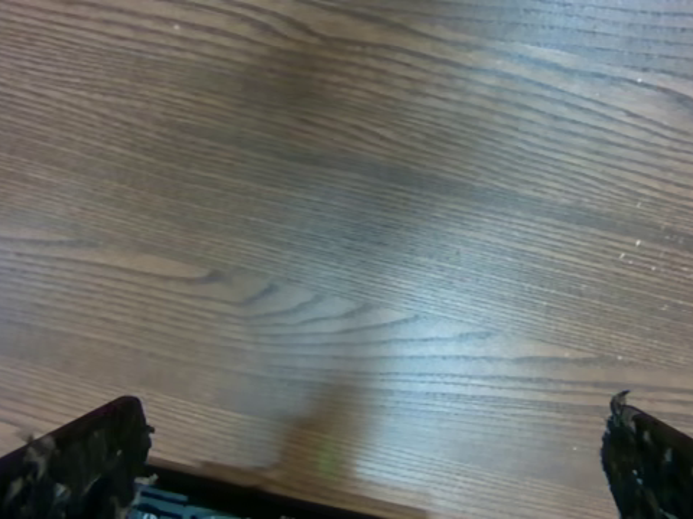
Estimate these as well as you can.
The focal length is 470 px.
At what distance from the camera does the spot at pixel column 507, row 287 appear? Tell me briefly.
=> About 10.9 in.
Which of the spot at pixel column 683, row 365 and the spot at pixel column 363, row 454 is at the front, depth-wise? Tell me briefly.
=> The spot at pixel column 683, row 365, by the look of it.
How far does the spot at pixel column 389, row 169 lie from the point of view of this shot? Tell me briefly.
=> Roughly 10.2 in.
